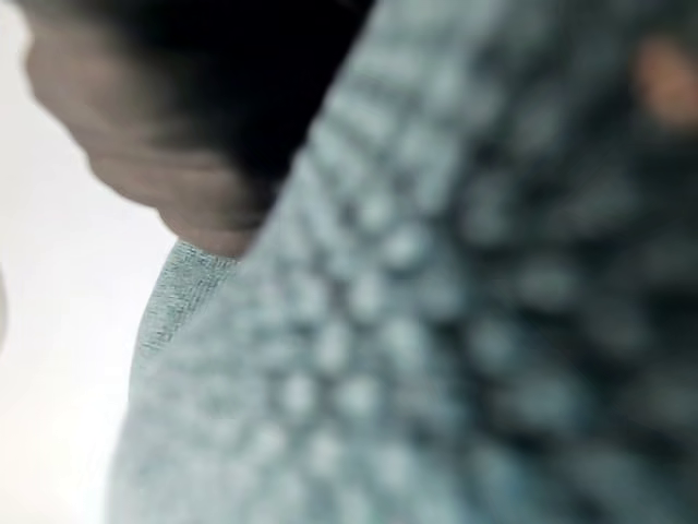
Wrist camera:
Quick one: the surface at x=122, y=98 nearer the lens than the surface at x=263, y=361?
No.
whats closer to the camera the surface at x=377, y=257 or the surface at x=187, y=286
Closer: the surface at x=377, y=257
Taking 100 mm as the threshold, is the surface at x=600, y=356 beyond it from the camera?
No.
